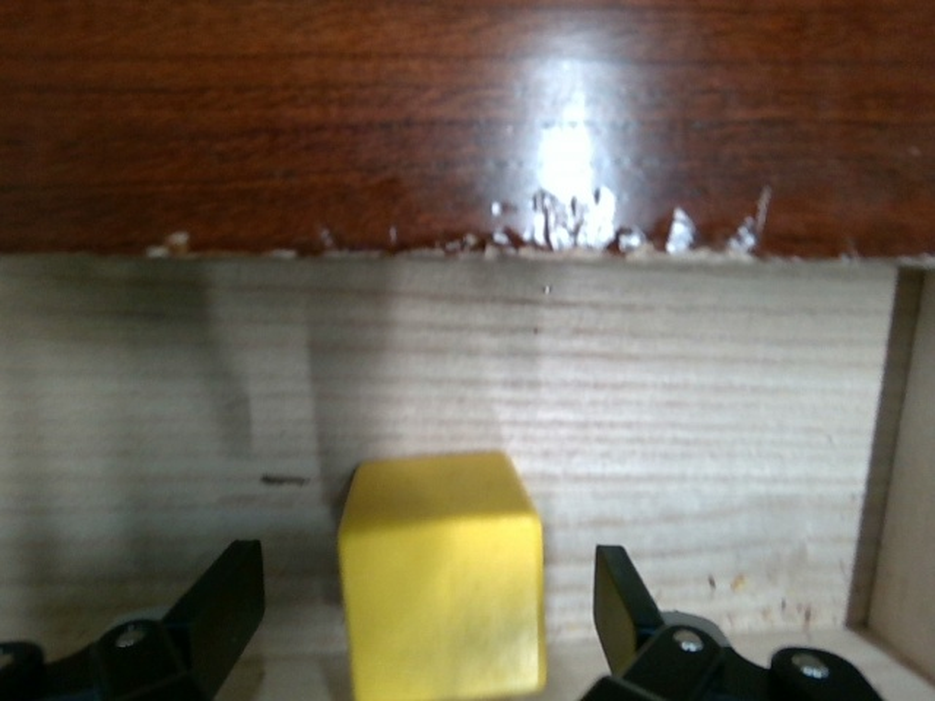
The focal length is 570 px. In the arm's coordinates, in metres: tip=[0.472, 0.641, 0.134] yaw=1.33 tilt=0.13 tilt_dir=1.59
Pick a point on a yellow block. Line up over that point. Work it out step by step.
Yellow block: at (440, 539)
Where the gripper would land: (433, 558)
Offset right in the image ≈ 0.001 m
Offset up in the image ≈ 0.017 m
Image right, in the arm's axes = (cos(yaw), sin(yaw)) = (cos(1.33), sin(1.33)) = (0.238, 0.971)
Image up, in the arm's axes = (-sin(yaw), cos(yaw)) = (-0.971, 0.238)
Move = offset right × image right + offset up × image up = 0.001 × (0.238, 0.971) + 0.017 × (-0.971, 0.238) = (-0.016, 0.005) m
Goal = tip + move = (0.472, 0.641) + (-0.016, 0.005) = (0.456, 0.646) m
Length of the move = √((-0.016)² + 0.005²) = 0.017 m
Lined up already (within 0.02 m)? 0.017 < 0.02, so yes
